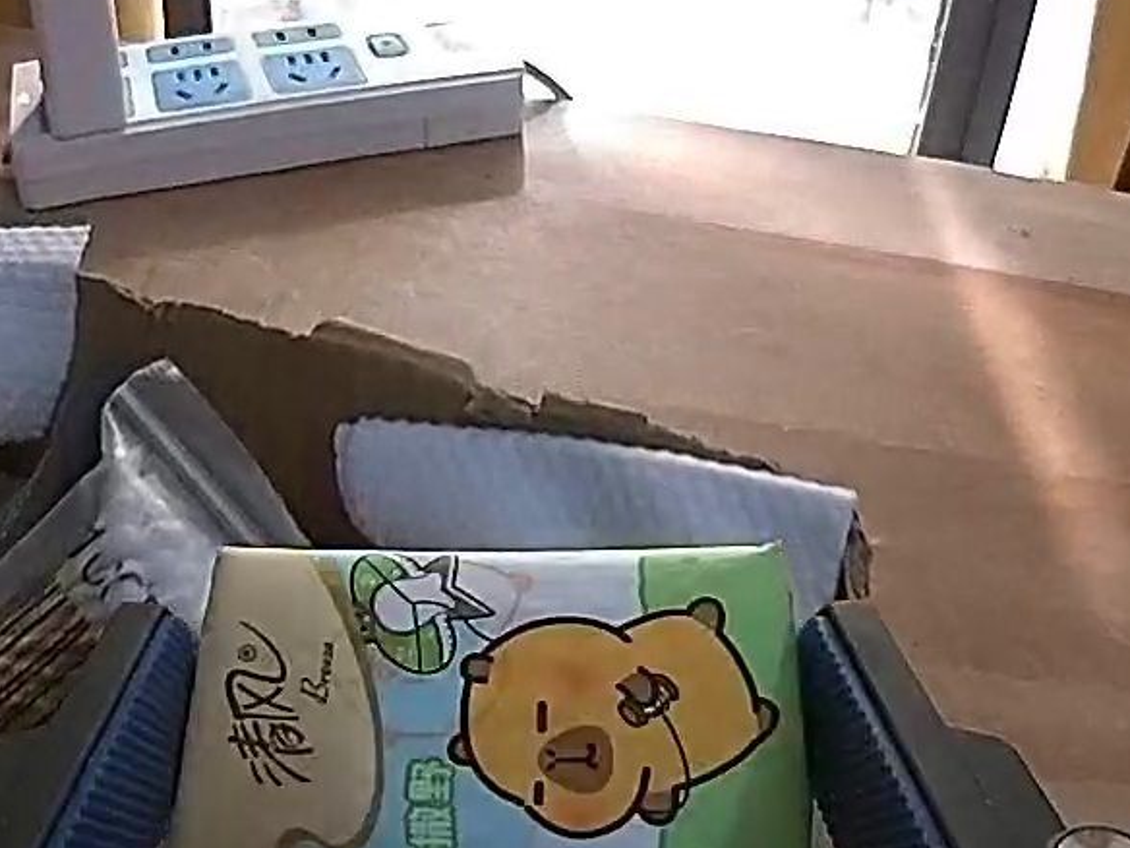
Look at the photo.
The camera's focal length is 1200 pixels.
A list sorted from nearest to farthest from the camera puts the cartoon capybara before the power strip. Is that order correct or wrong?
correct
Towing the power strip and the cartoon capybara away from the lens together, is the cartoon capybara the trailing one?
yes
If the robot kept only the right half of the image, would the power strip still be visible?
no
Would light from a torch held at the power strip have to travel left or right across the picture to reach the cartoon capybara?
right
